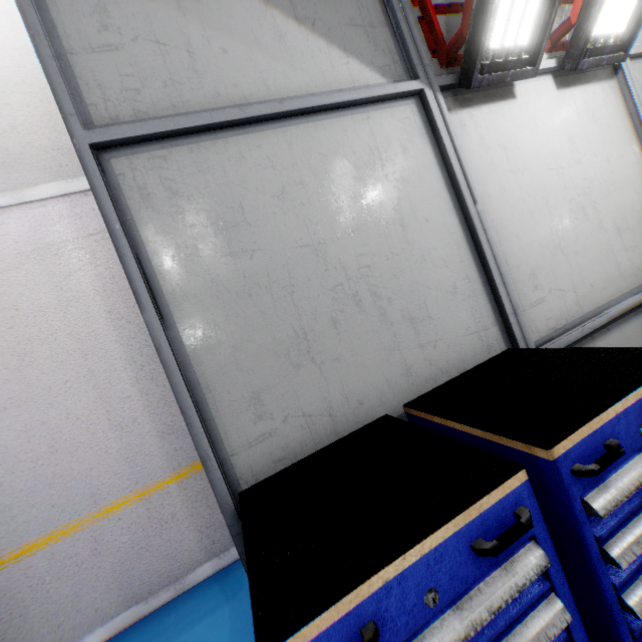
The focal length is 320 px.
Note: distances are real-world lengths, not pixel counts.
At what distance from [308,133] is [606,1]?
228 cm

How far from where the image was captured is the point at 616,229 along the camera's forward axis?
2.49 metres

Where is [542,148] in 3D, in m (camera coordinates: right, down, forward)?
(1.61, -1.25, 2.33)

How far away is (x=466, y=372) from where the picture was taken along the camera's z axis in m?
1.81

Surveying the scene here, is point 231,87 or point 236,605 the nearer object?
point 231,87

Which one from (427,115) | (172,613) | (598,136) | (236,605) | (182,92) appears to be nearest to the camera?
(182,92)

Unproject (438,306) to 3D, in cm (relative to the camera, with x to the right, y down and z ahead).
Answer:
(72, -9, 195)

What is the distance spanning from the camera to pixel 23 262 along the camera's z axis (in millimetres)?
2961

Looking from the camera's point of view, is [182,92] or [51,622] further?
[51,622]

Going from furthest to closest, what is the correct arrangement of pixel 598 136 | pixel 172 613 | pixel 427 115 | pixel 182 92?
pixel 172 613
pixel 598 136
pixel 427 115
pixel 182 92

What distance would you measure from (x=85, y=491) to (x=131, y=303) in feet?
5.83

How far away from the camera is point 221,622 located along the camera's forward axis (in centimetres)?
259

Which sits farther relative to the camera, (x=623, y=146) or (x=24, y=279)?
(x=24, y=279)

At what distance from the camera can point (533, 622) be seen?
0.86 metres

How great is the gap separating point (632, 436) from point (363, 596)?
100cm

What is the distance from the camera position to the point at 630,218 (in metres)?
2.56

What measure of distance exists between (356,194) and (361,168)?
0.55 feet

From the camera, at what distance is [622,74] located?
8.59 feet

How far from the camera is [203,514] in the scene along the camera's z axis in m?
3.22

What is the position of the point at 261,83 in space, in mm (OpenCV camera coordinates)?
(-323, -1283, 1735)

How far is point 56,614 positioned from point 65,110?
394 centimetres

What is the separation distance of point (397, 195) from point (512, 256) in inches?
35.8

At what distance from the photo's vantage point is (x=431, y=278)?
1950 mm
